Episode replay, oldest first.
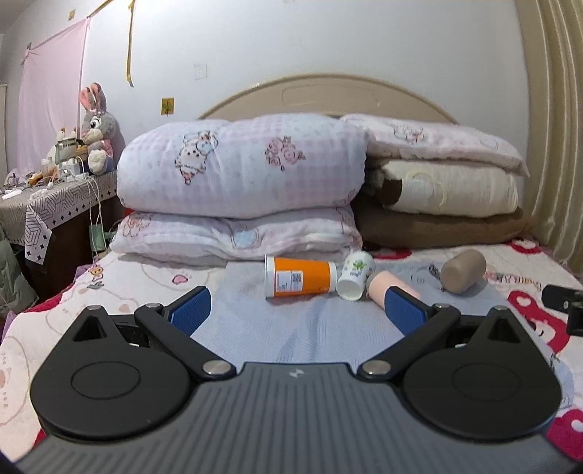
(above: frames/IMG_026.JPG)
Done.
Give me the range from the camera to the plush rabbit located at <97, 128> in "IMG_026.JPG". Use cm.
105.2
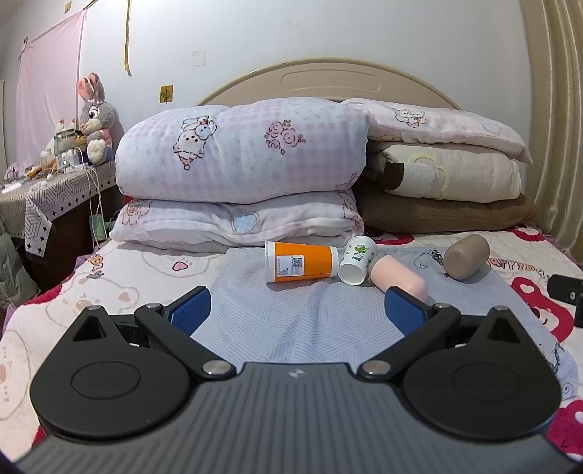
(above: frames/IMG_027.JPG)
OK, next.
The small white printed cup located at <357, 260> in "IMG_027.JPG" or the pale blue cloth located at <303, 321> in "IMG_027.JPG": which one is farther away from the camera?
small white printed cup
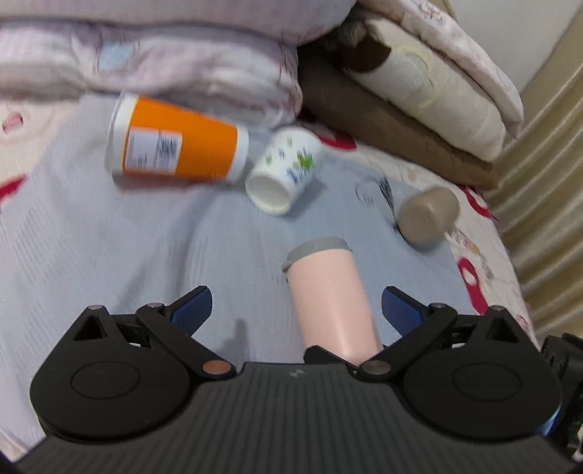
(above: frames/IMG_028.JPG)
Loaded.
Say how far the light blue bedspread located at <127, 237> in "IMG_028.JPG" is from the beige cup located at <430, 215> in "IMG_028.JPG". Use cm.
36.1
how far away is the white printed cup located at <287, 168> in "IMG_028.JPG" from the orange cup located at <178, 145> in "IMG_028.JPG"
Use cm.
11.0
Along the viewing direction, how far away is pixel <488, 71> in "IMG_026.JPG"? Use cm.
93.9
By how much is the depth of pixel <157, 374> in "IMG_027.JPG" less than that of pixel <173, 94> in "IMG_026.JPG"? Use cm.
110.5
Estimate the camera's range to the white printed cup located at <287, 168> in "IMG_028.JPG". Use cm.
27.3
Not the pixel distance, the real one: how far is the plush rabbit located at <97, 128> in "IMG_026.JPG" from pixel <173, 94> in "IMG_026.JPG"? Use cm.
44.2
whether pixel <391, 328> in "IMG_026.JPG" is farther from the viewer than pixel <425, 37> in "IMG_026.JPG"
No
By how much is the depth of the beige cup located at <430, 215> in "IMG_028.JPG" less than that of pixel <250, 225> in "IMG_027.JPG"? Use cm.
29.8
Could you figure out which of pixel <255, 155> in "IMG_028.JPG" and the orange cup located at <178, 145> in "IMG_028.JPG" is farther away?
pixel <255, 155> in "IMG_028.JPG"
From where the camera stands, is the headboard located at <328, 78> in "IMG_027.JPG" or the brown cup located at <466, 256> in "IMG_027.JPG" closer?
brown cup
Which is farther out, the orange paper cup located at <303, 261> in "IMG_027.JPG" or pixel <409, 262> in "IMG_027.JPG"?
pixel <409, 262> in "IMG_027.JPG"
